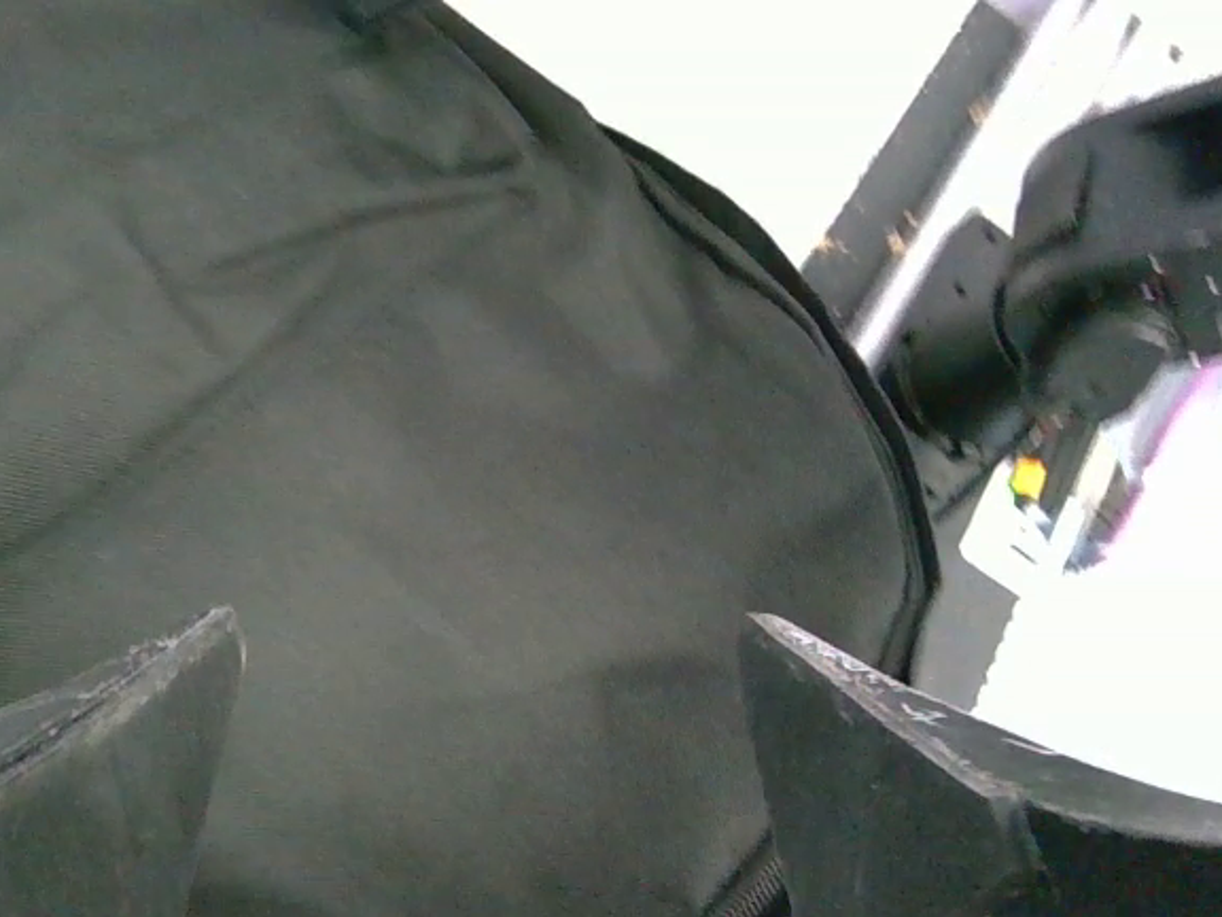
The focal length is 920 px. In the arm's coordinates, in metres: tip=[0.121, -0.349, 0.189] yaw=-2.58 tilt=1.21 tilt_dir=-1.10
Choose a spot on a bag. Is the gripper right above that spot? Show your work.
Bag: at (141, 313)
Going straight down, the gripper lands at: (403, 697)
Gap right in the picture ≈ -0.070 m
Gap up in the picture ≈ 0.090 m
Picture right, in the arm's axes = (cos(yaw), sin(yaw)) = (cos(-2.58), sin(-2.58)) = (-0.846, -0.533)
Picture up, in the arm's axes = (-sin(yaw), cos(yaw)) = (0.533, -0.846)
Move = gap right * picture right + gap up * picture up = -0.070 * (-0.846, -0.533) + 0.090 * (0.533, -0.846) = (0.107, -0.039) m
Goal = tip + move = (0.121, -0.349) + (0.107, -0.039) = (0.228, -0.388) m
Length of the move = sqrt(0.107^2 + (-0.039)^2) = 0.114 m
Lined up (within 0.02 m)? 0.114 >= 0.02, so no
